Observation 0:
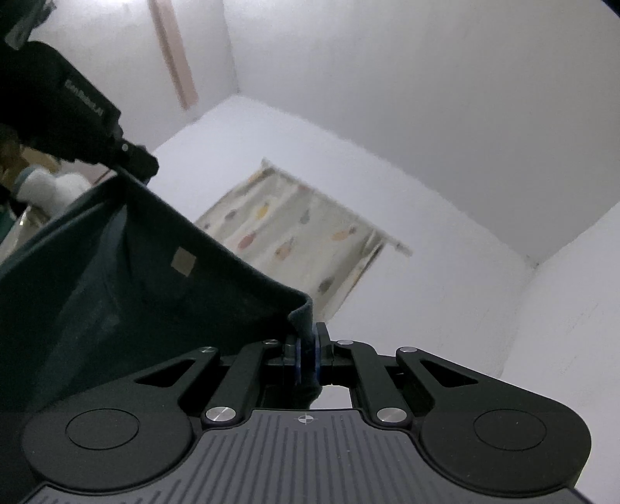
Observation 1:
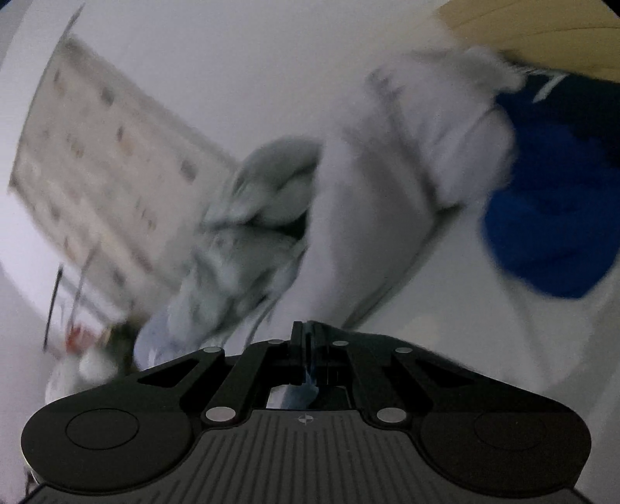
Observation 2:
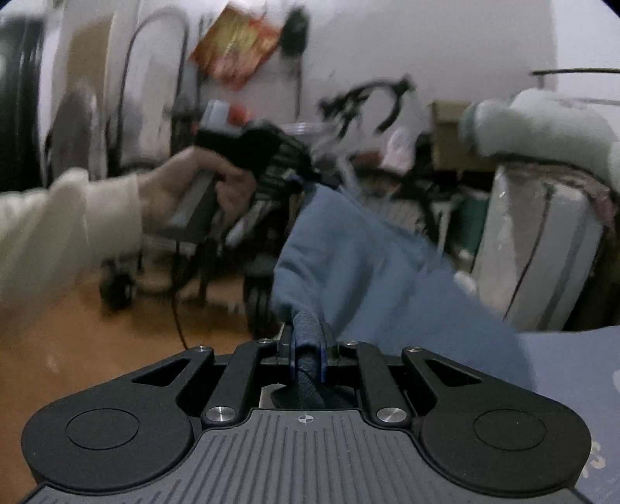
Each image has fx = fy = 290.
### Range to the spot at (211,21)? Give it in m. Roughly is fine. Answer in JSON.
{"result_m": 1.2}

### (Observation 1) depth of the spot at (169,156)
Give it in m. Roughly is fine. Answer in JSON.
{"result_m": 1.0}

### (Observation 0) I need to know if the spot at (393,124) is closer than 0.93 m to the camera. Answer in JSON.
{"result": false}

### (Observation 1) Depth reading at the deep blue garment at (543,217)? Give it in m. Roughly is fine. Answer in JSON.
{"result_m": 0.3}

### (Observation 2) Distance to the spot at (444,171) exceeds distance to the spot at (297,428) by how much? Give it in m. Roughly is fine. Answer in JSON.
{"result_m": 1.1}

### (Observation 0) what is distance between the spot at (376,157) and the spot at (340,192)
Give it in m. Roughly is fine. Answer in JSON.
{"result_m": 0.4}

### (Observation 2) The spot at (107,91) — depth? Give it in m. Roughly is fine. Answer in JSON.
{"result_m": 1.1}

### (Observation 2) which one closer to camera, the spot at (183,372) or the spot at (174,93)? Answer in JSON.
{"result": "spot at (183,372)"}

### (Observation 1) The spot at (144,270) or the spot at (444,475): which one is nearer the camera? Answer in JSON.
{"result": "spot at (444,475)"}

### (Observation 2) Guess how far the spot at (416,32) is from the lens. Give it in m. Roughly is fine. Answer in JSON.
{"result_m": 1.1}

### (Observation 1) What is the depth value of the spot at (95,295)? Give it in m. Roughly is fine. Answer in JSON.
{"result_m": 1.3}

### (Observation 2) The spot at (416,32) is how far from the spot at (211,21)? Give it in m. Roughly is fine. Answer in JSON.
{"result_m": 1.1}

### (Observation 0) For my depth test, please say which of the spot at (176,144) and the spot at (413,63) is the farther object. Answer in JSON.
{"result": "spot at (176,144)"}

